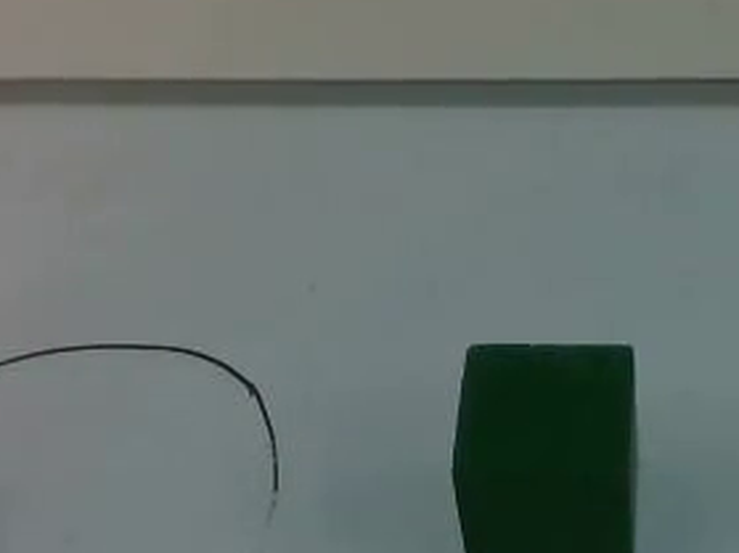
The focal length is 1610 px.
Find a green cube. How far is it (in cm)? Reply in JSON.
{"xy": [549, 461], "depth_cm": 42.8}
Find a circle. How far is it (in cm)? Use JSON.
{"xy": [51, 522], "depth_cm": 49.9}
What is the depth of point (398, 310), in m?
0.548
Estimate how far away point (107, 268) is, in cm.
57.4
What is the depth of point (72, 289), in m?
0.568
